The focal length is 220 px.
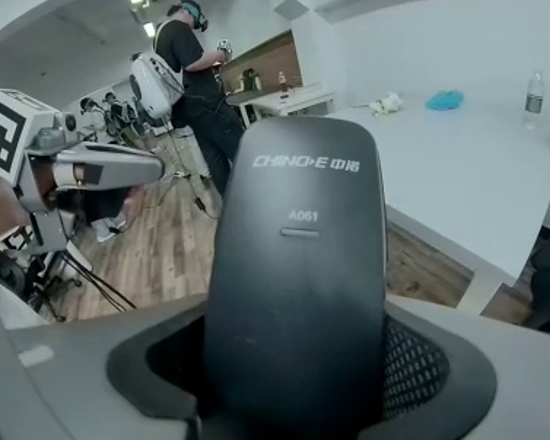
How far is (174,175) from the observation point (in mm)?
3012

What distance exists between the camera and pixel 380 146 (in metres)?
0.625

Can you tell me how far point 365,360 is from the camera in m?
0.077

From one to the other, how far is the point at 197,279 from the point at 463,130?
5.171ft

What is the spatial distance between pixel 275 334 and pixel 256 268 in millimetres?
26

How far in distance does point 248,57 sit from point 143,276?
364.3 cm

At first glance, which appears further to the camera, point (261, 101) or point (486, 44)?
point (261, 101)

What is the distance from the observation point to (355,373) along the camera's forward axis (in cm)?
7.7

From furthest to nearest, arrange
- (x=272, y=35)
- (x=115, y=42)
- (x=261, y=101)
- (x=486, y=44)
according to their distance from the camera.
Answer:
(x=115, y=42)
(x=272, y=35)
(x=261, y=101)
(x=486, y=44)

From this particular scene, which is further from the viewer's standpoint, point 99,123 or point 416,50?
point 99,123

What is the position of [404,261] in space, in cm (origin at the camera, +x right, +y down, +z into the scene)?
(70.1, 24.5, 109.2)

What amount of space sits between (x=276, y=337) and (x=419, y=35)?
1.610 m

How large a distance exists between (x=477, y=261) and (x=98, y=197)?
0.535 meters

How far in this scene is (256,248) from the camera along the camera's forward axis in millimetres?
87

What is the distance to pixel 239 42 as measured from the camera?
3.009 meters

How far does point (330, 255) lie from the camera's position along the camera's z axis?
84 mm

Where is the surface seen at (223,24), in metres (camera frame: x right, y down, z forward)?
(-1.056, -3.580, 3.146)

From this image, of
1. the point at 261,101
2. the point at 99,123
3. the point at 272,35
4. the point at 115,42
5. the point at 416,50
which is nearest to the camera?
the point at 416,50

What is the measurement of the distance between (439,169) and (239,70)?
4.534 meters

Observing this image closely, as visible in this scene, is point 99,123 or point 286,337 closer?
point 286,337

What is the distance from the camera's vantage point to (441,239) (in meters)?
0.338

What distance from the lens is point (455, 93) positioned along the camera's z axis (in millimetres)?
742

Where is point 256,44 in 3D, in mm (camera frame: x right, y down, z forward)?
(-335, -2519, 2614)
